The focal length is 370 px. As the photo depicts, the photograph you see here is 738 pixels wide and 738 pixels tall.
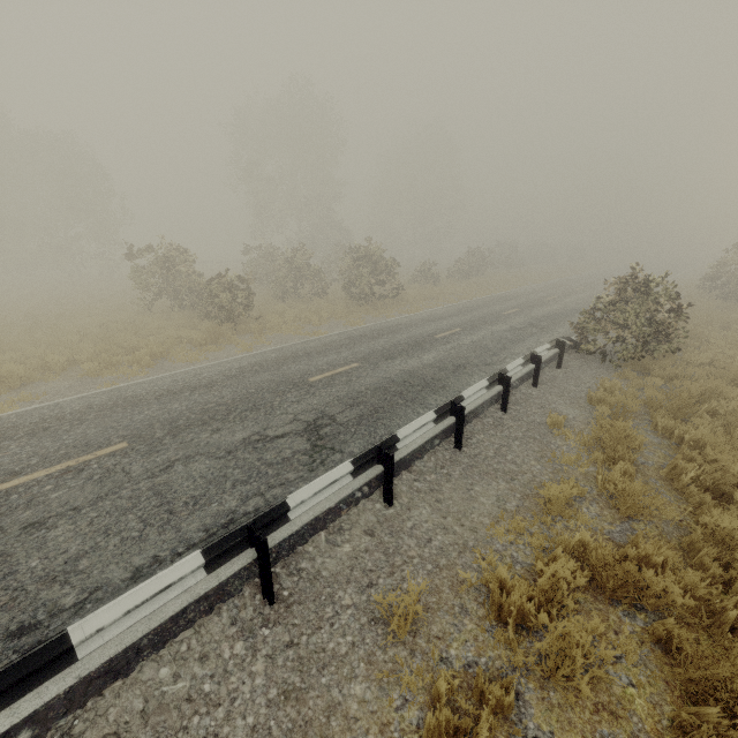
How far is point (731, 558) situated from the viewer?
4363mm

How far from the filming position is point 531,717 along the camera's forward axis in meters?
2.99

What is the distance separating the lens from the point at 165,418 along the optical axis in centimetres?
739

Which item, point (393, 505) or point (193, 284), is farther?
point (193, 284)

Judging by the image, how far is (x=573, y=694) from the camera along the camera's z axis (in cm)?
315

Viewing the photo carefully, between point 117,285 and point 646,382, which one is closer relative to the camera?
point 646,382

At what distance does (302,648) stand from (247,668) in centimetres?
50

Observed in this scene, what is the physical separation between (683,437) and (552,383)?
3181 millimetres

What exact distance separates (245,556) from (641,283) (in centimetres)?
1161

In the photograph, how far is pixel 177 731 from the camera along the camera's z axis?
290 centimetres

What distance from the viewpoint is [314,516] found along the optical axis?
495 cm

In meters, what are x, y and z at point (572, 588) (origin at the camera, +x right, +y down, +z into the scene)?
(2.07, 2.23, 3.75)

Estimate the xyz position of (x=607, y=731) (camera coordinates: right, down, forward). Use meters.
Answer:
(1.89, 2.88, 2.93)

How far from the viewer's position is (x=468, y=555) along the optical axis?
4516 millimetres

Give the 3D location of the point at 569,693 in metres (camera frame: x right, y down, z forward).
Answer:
(1.71, 2.78, 3.16)

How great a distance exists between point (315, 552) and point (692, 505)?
5341 millimetres

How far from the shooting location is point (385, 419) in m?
7.46

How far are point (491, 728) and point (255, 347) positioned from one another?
12.0m

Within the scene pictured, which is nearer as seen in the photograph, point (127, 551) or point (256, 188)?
point (127, 551)

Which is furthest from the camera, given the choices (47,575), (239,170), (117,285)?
(239,170)

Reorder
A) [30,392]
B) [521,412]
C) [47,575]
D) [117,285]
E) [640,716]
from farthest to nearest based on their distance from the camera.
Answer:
[117,285] → [30,392] → [521,412] → [47,575] → [640,716]
